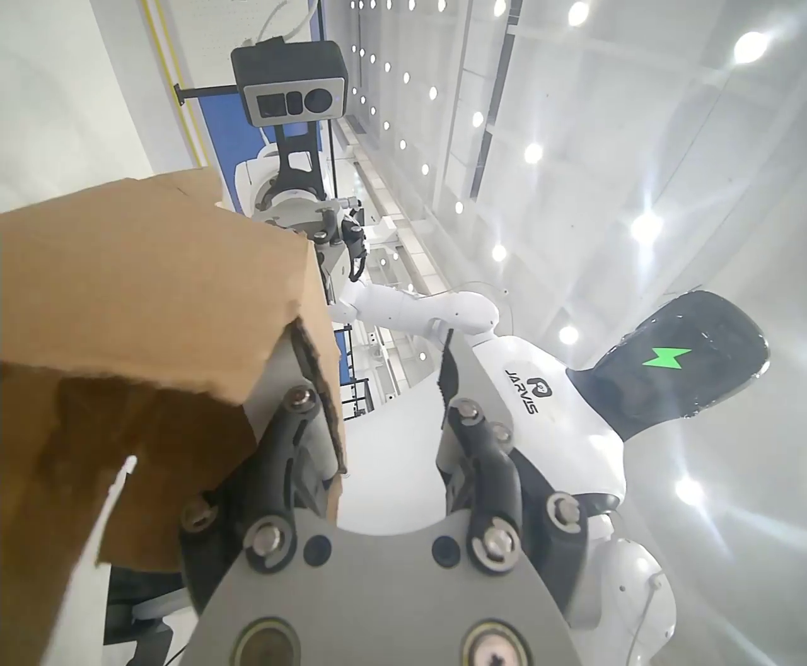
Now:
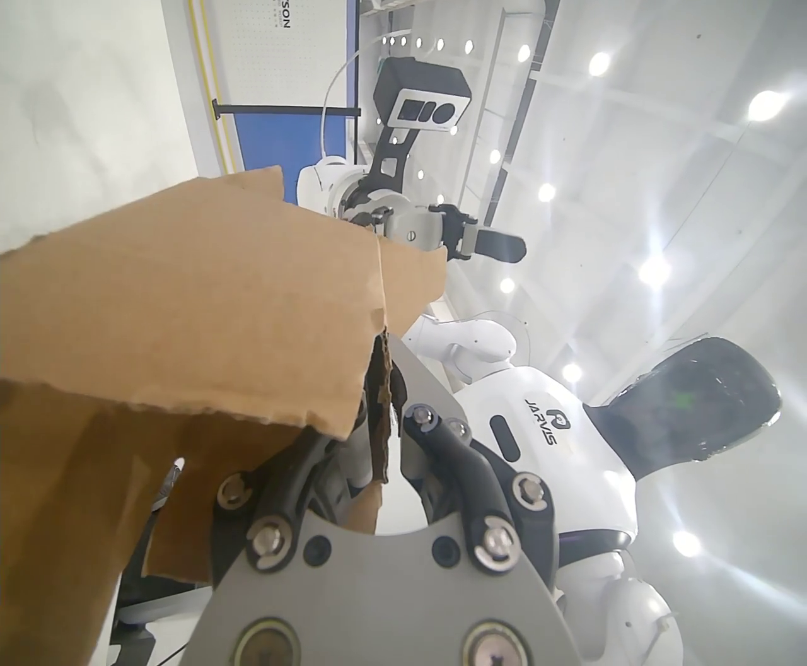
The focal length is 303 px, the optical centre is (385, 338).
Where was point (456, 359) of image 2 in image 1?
[439, 333]
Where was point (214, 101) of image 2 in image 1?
[176, 86]
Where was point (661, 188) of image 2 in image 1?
[648, 139]
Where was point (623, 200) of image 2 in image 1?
[611, 155]
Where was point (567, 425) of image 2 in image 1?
[549, 392]
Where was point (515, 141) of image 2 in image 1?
[497, 101]
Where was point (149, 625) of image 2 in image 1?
[165, 619]
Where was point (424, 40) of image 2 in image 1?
[394, 0]
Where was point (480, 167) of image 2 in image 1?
[463, 132]
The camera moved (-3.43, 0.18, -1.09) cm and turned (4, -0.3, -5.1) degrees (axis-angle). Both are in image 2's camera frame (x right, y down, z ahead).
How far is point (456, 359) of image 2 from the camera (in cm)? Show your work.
In image 1: (439, 333)
Lens distortion: small
Corrected for the turn = (439, 333) rotated by (-4, 0.3, 5.1) degrees = (440, 359)
Shift in x = 440 - 456 = -16 px
Pixels from centre = 440 - 385 = 55 px
Depth = (focal length · move right - pixels from centre · move ahead) / shift = (303 · (-3.43) - 55 · (-1.09)) / (-16) = (-1039.29 - (-59.95)) / (-16) = -979.34 / (-16) = 61.2 cm
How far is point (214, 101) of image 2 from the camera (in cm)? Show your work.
In image 1: (176, 86)
Lens distortion: too large to triangulate
Depth by eye ≈ 223.1 cm
